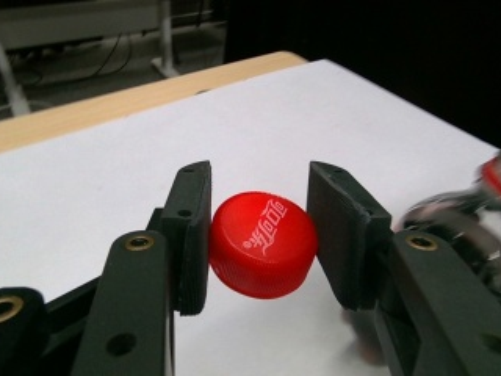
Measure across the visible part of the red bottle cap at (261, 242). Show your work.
Real size ≈ 3.1 cm
Opposite edges: (240, 291), (281, 196)
Size in the image = √((281 − 240)² + (291 − 196)²) = 103 px
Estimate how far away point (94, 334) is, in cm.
5.0
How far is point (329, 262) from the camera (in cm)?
9.3
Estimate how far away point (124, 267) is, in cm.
6.5
